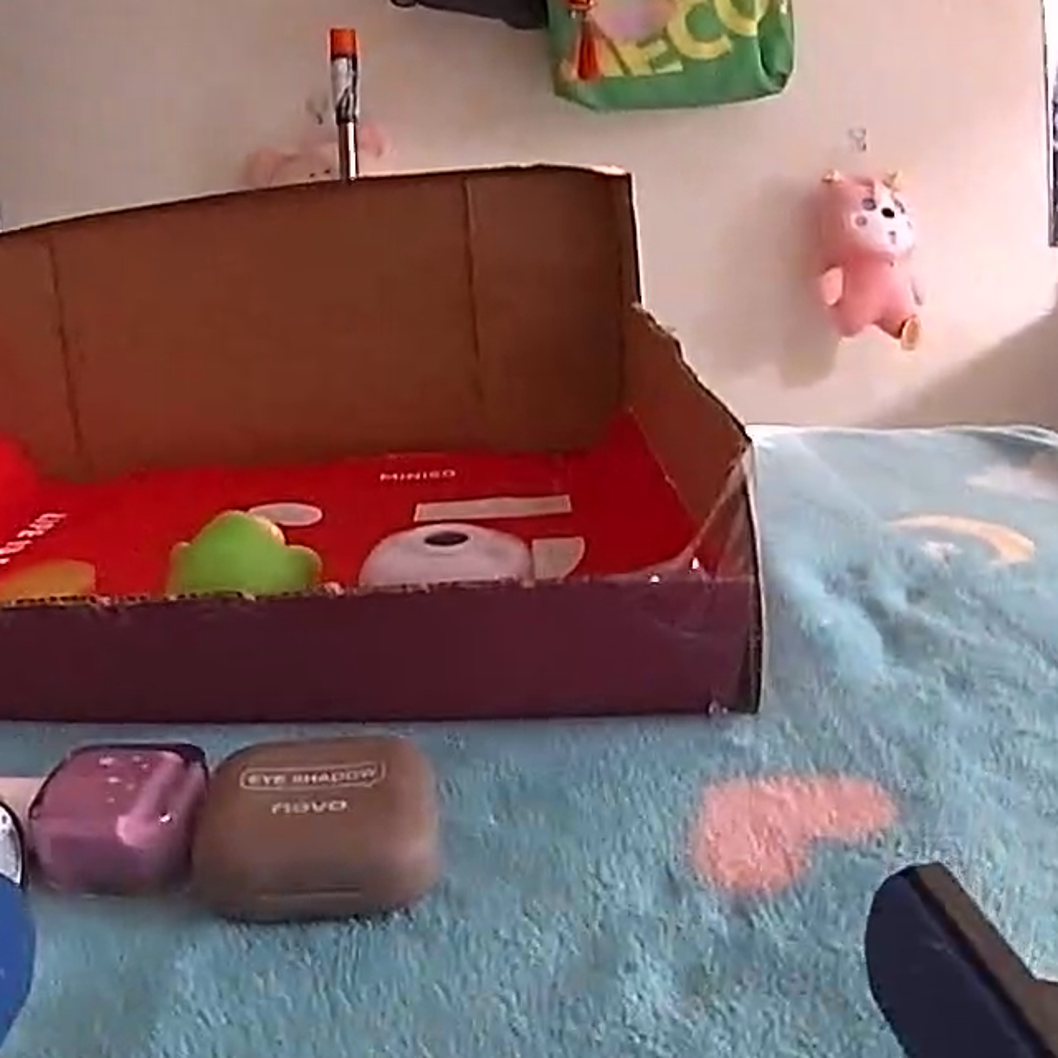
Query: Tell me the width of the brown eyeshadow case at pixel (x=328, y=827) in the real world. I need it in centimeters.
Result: About 4.7 cm.
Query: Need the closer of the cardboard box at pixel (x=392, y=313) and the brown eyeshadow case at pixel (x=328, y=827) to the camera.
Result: The brown eyeshadow case.
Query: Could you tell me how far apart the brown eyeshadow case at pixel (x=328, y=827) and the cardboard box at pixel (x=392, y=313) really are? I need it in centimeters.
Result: About 32.7 cm.
